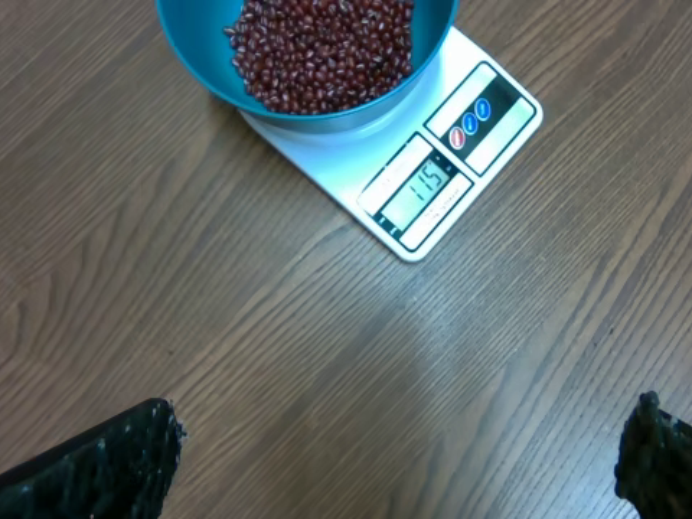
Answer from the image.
need the TCP aimed at the bowl at (196, 58), camera frame up or down? Tell me briefly.
Head up to aim at the bowl at (196, 58).
Are the gripper and the scale at (434, 180) aligned to within 1 centimeter? (yes/no)
No
The bowl at (196, 58) is to the right of the end effector, true? (yes/no)
No
